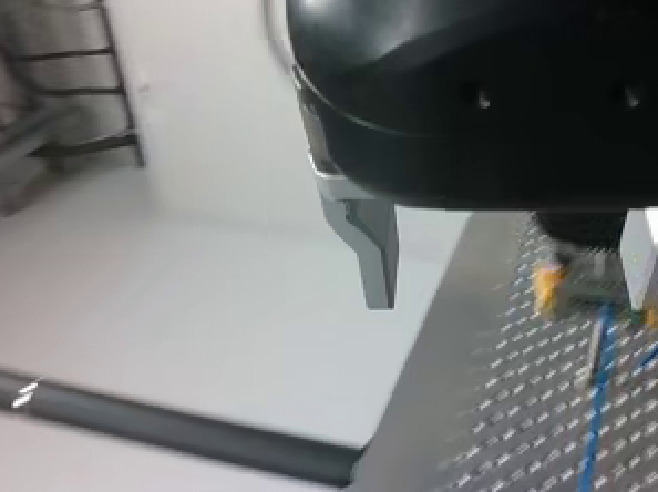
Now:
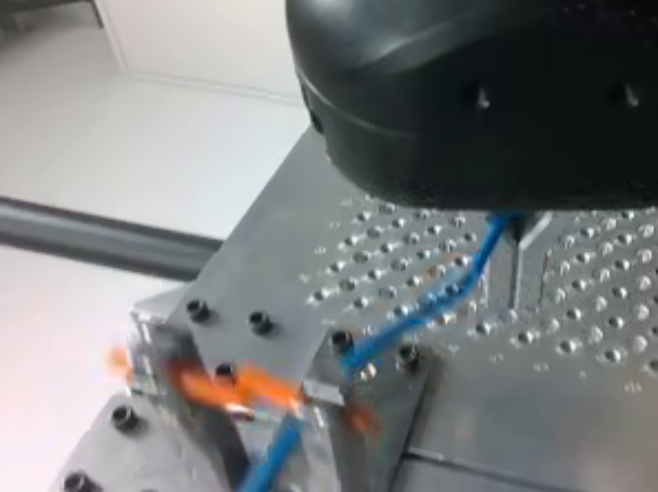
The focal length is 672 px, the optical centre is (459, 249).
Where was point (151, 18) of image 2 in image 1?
[196, 164]
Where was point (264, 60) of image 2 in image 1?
[299, 200]
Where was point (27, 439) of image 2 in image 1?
out of view
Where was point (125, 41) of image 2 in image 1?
[169, 183]
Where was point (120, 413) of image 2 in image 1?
out of view
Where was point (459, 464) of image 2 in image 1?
out of view
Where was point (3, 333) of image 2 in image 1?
[51, 472]
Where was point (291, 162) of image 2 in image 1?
[410, 357]
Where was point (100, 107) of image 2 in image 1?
[143, 244]
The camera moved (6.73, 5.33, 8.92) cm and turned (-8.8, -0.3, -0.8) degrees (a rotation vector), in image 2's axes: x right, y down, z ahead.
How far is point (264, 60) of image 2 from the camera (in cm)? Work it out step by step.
Match in image 1: (299, 200)
Lens distortion: small
With the camera's turn undone = (299, 200) rotated by (8.8, 0.3, 0.8) degrees = (300, 92)
Disparity in x = 300 - 264 = 36 px
Pixels from centre = 300 - 459 = -159 px
Depth = (focal length * move right - pixels from centre * move ahead) / disparity = (672 * 6.73 - (-159) * 8.92) / 36 = (4522.56 - (-1418.28)) / 36 = 5940.84 / 36 = 165.0 cm
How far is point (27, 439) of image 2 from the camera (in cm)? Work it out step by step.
Match in image 1: out of view, so can't triangulate
Depth: about 107.4 cm
